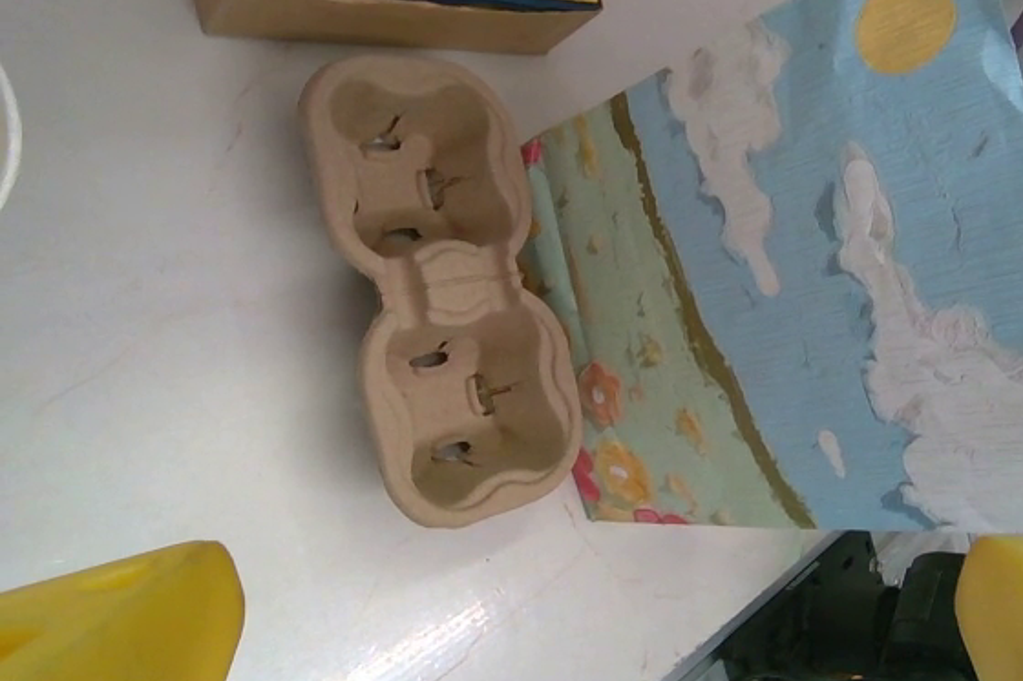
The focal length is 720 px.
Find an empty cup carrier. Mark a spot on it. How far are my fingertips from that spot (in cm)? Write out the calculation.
Where the fingertips would meet: at (598, 576), depth ≈ 9.4 cm
Empty cup carrier: at (448, 338), depth ≈ 34.0 cm
Ahead = object depth − fingertip depth = 34.0 − 9.4 = 24.6 cm
Right of the fingertips ≈ -6.7 cm
Down from the fingertips ≈ -2.1 cm
Distance = √(ahead² + right² + down²) = √(24.6² + (-6.7)² + (-2.1)²) = 25.6 cm
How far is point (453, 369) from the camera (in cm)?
36.3
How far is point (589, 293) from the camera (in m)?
0.345
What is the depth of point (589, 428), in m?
0.376
